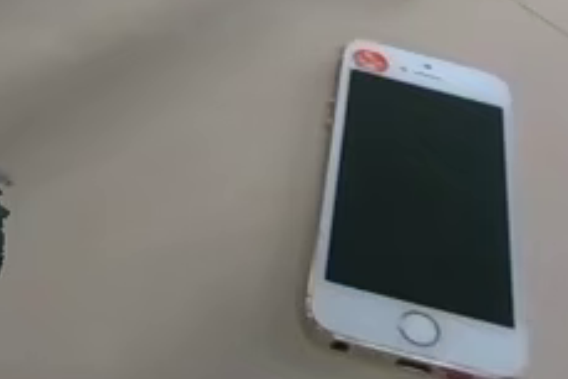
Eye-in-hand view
Operator: What width must the gripper clear to close on the white smartphone? (Unit: centimetres) Number only.
Robot: 5.3
Operator: Depth estimate for the white smartphone, please. (Unit: centimetres) Number only.
Robot: 24.8
